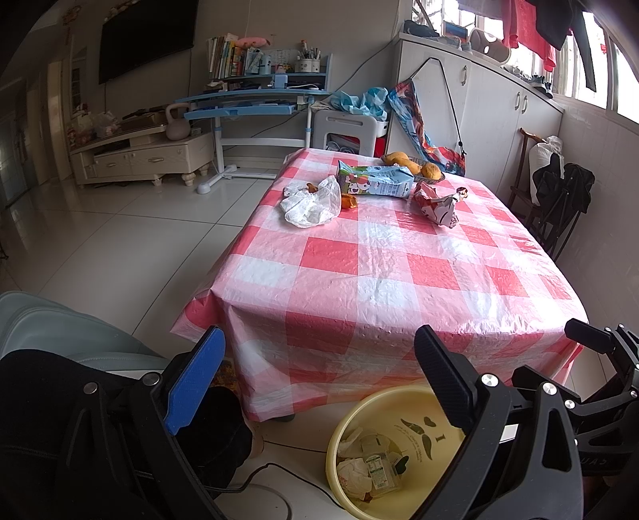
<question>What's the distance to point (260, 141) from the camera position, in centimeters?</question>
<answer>The camera is 136.1 cm from point (260, 141).</answer>
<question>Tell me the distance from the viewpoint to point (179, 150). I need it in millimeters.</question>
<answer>Point (179, 150) sits about 1232 mm away.</answer>
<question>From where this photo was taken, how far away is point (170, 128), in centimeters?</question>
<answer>It's 116.8 cm away.</answer>
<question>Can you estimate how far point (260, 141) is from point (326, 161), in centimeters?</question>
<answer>I get 106.6 cm.</answer>
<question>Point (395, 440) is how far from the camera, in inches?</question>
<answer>Roughly 16.4 in.</answer>
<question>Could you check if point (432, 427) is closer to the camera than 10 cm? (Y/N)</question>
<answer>N.</answer>
